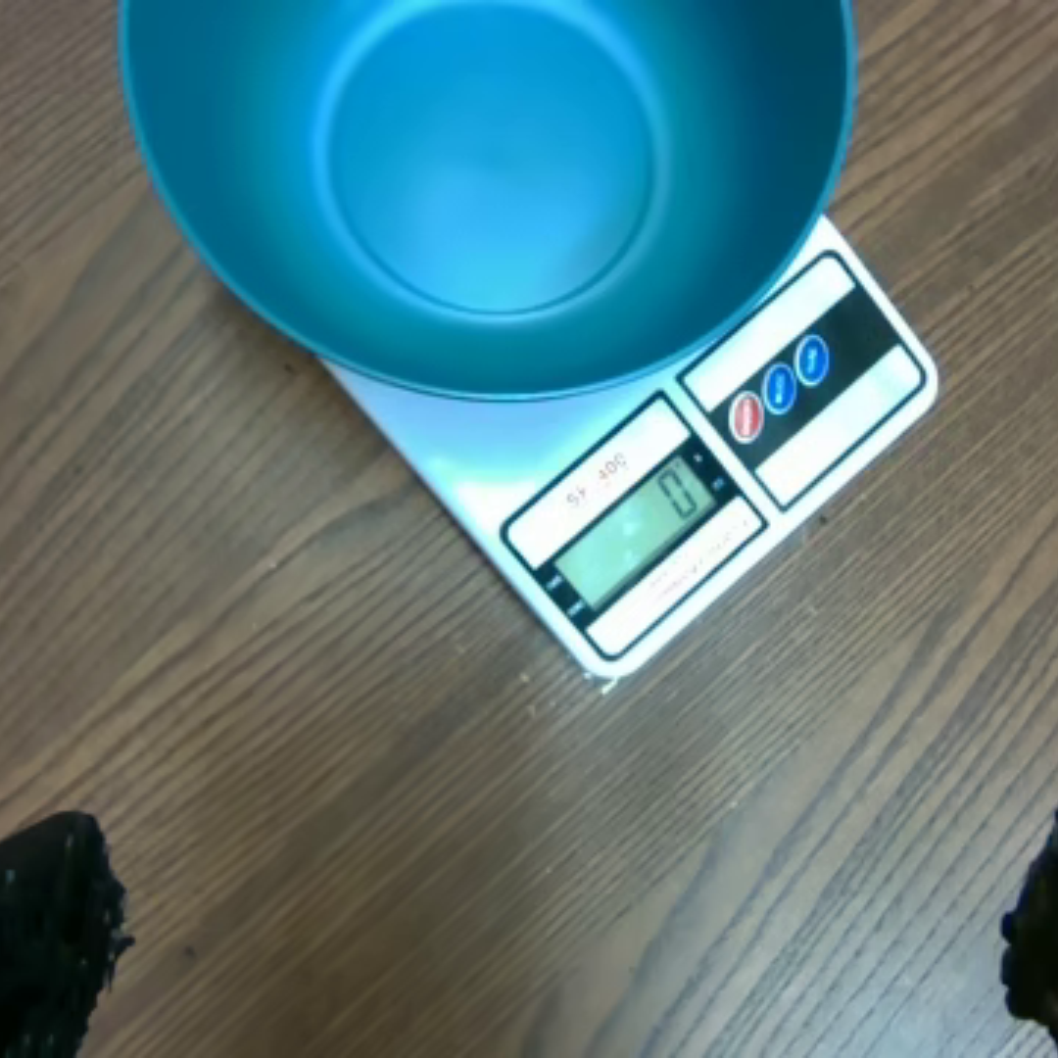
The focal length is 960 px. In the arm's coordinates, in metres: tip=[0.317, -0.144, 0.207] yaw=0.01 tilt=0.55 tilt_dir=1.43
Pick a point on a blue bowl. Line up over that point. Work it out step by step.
Blue bowl: at (501, 189)
Spot straight below the gripper: (519, 692)
Error right in the image ~ -0.009 m
Error up in the image ~ 0.148 m
Image right, in the arm's axes = (cos(yaw), sin(yaw)) = (cos(0.01), sin(0.01)) = (1.000, 0.010)
Image up, in the arm's axes = (-sin(yaw), cos(yaw)) = (-0.010, 1.000)
Move = error right * image right + error up * image up = -0.009 * (1.000, 0.010) + 0.148 * (-0.010, 1.000) = (-0.010, 0.148) m
Target = tip + move = (0.317, -0.144) + (-0.010, 0.148) = (0.307, 0.004) m
Distance to move = sqrt((-0.010)**2 + 0.148**2) = 0.148 m
Lined up to begin with (within 0.02 m)? 0.148 >= 0.02, so no
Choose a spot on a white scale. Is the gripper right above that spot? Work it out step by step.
White scale: at (630, 489)
Spot straight below the gripper: (519, 692)
Error right in the image ~ 0.033 m
Error up in the image ~ 0.064 m
Image right, in the arm's axes = (cos(yaw), sin(yaw)) = (cos(0.01), sin(0.01)) = (1.000, 0.010)
Image up, in the arm's axes = (-sin(yaw), cos(yaw)) = (-0.010, 1.000)
Move = error right * image right + error up * image up = 0.033 * (1.000, 0.010) + 0.064 * (-0.010, 1.000) = (0.032, 0.064) m
Target = tip + move = (0.317, -0.144) + (0.032, 0.064) = (0.349, -0.080) m
Distance to move = sqrt(0.032**2 + 0.064**2) = 0.072 m
Lined up (within 0.02 m)? 0.072 >= 0.02, so no
